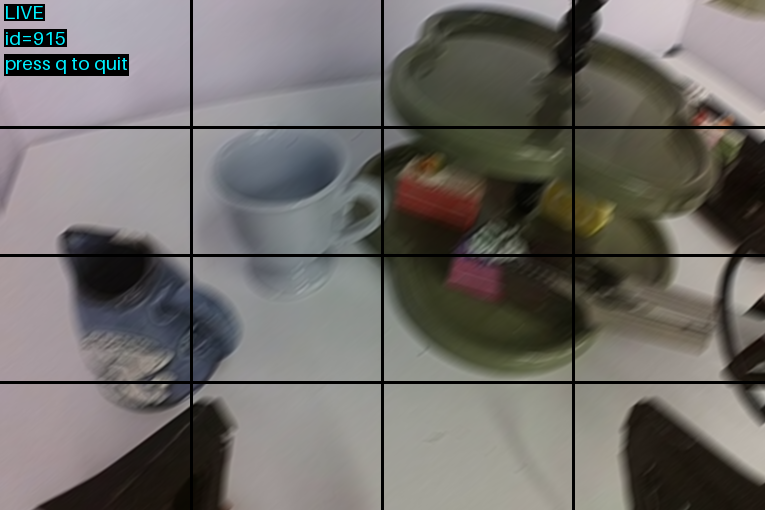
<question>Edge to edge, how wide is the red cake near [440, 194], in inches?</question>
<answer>1.6 inches</answer>
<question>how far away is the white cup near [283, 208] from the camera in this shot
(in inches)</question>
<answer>9.9 inches</answer>
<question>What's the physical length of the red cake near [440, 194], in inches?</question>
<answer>2.6 inches</answer>
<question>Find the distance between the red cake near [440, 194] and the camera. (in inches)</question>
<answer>14.5 inches</answer>
